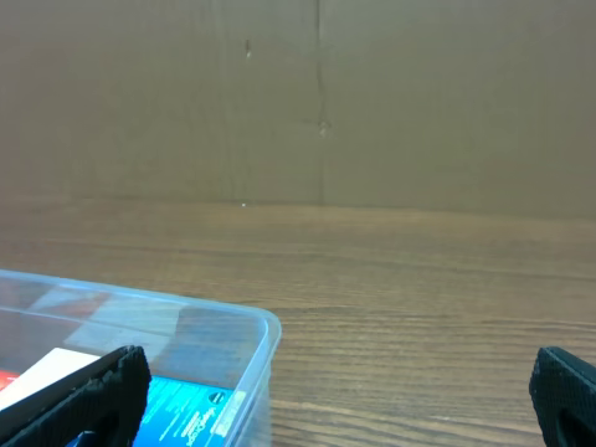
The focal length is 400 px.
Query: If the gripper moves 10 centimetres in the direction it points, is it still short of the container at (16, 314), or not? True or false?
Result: true
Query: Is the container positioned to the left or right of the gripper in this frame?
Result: left
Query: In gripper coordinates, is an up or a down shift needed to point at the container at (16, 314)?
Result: down
